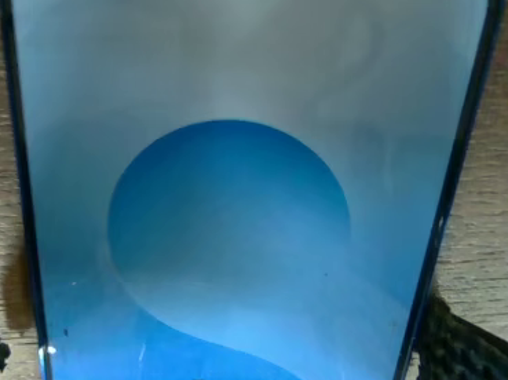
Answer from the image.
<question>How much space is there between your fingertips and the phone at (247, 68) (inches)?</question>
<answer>about 2.2 inches</answer>
